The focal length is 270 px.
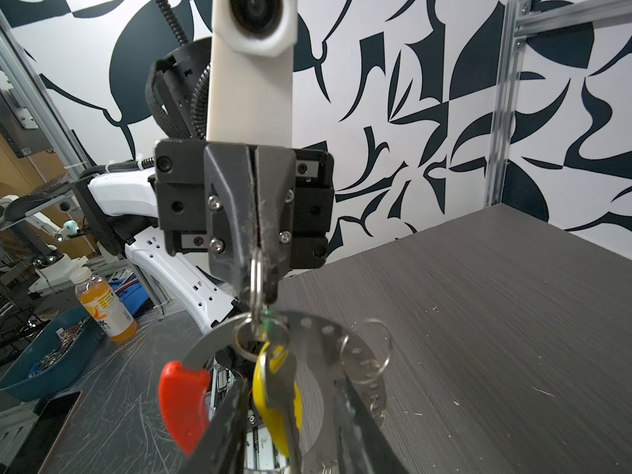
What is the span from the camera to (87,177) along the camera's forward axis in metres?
0.380

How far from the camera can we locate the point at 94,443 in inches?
17.21

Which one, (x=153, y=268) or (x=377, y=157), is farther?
(x=377, y=157)

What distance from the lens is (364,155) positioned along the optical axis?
2.362ft

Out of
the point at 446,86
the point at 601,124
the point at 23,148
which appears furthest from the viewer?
the point at 446,86

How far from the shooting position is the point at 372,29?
59.8 centimetres

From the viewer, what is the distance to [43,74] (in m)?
0.471

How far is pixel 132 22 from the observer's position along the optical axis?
0.477 meters

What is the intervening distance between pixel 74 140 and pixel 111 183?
307mm

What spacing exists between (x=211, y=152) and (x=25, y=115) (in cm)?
75.5

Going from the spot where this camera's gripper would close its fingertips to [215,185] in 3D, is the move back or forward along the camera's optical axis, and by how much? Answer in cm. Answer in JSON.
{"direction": "forward", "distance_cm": 3.0}

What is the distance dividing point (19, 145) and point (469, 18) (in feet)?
3.213

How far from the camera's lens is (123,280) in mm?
861

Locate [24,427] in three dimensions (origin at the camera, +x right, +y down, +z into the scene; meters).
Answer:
(-0.587, 0.360, 0.476)

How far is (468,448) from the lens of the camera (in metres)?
0.363

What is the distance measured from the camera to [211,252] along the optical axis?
0.138m

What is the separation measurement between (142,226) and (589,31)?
89.2cm

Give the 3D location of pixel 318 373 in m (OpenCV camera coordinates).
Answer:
(0.000, 0.048, 0.099)

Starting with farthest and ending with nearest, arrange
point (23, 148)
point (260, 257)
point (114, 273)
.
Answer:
point (114, 273) > point (23, 148) > point (260, 257)

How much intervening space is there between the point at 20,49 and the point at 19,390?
638mm

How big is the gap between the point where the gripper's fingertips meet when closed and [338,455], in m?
0.024

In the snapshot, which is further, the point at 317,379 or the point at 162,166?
the point at 162,166

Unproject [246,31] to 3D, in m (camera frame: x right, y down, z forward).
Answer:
(-0.031, -0.085, 0.116)

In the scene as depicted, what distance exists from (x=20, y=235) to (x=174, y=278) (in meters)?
0.952

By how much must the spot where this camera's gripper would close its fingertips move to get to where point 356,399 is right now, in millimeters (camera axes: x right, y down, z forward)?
(22, -6, -13)

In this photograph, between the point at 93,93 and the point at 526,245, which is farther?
the point at 526,245

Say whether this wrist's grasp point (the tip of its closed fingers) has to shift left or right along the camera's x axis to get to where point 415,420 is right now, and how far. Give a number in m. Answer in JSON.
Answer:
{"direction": "right", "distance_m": 0.153}
